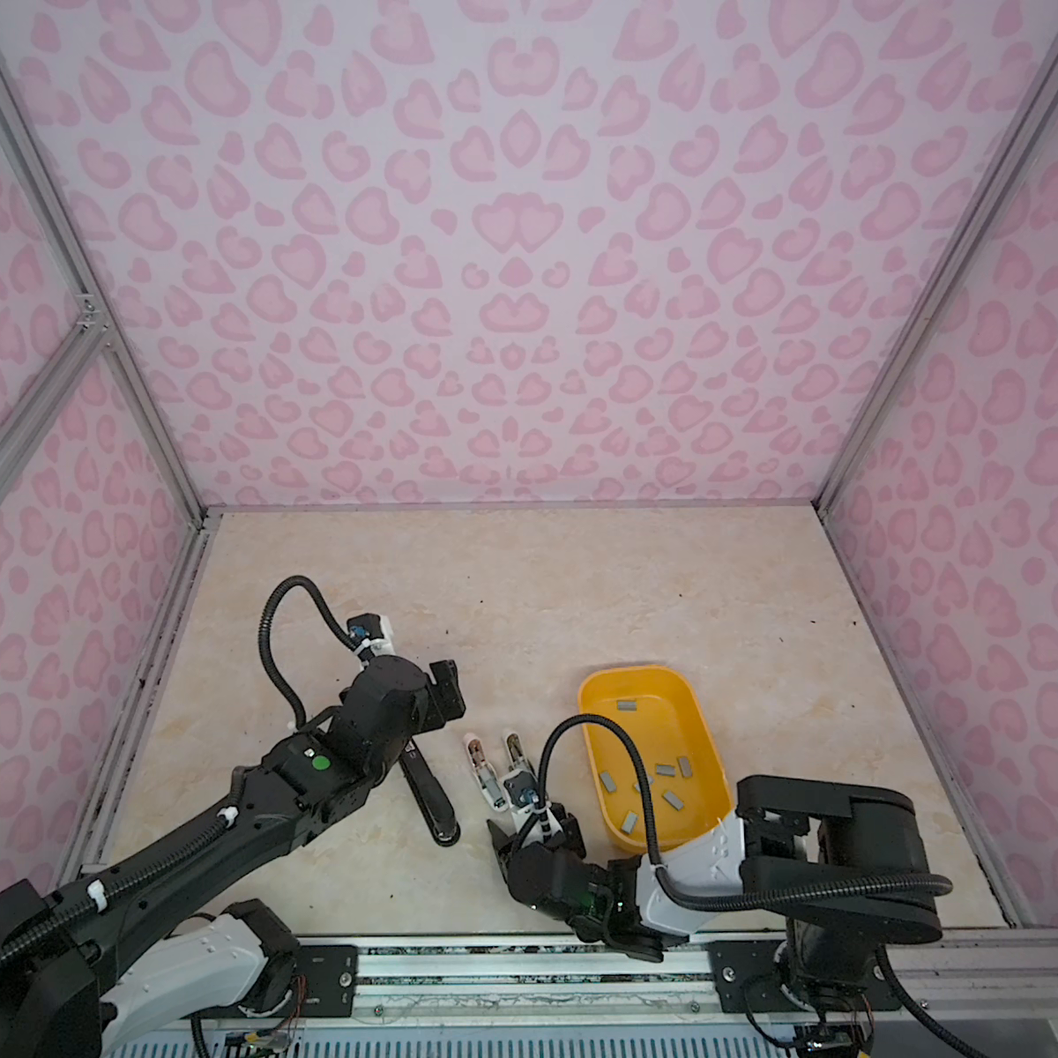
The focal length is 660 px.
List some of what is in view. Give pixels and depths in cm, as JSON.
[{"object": "pink mini stapler", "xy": [472, 742], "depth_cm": 86.9}]
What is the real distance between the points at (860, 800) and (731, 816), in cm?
9.3
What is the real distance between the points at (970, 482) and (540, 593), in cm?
63.7
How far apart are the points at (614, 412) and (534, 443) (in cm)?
14.8
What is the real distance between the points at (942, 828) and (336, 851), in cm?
78.5
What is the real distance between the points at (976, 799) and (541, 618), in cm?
66.1
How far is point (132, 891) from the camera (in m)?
0.449
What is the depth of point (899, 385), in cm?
104.4
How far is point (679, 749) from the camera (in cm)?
92.8
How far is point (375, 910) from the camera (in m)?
0.803
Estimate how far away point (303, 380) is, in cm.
106.6
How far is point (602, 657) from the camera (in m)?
1.029
